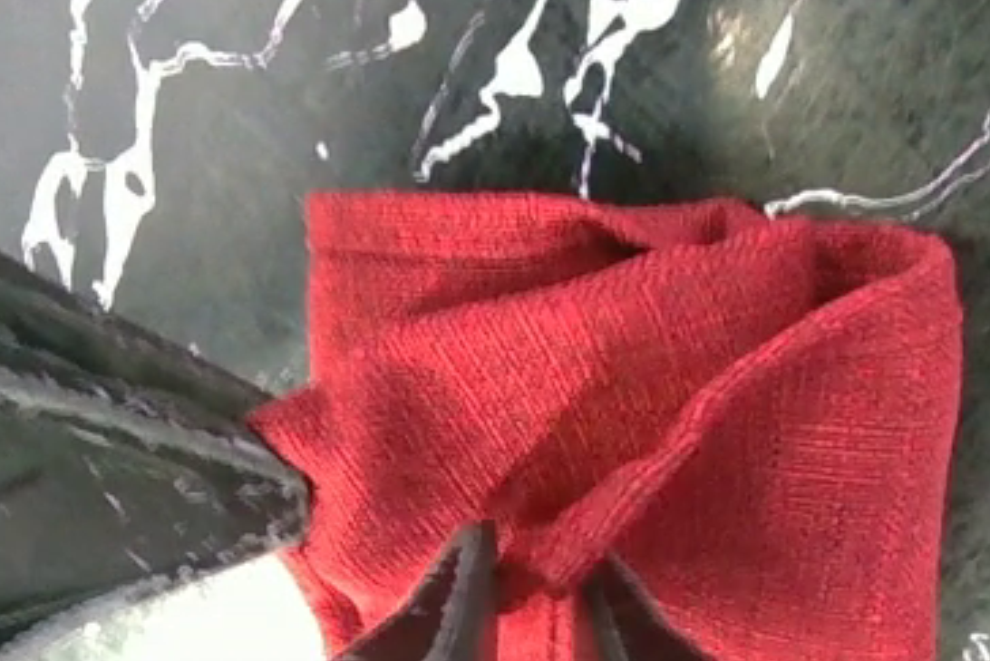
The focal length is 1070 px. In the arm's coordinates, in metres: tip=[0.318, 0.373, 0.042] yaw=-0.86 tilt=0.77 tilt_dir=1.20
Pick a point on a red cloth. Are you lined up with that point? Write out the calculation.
Red cloth: pixel (705, 390)
Where the gripper would land if it went straight down: (602, 506)
Error right in the image ≈ 0.028 m
Error up in the image ≈ 0.028 m
Image right, in the arm's axes = (cos(yaw), sin(yaw)) = (cos(-0.86), sin(-0.86)) = (0.652, -0.758)
Image up, in the arm's axes = (-sin(yaw), cos(yaw)) = (0.758, 0.652)
Move = error right · image right + error up · image up = 0.028 · (0.652, -0.758) + 0.028 · (0.758, 0.652) = (0.039, -0.003) m
New position = tip + move = (0.318, 0.373) + (0.039, -0.003) = (0.357, 0.370) m
Distance to move = √(0.039² + (-0.003)²) = 0.039 m
Lined up (within 0.02 m)? 0.039 ≥ 0.02, so no
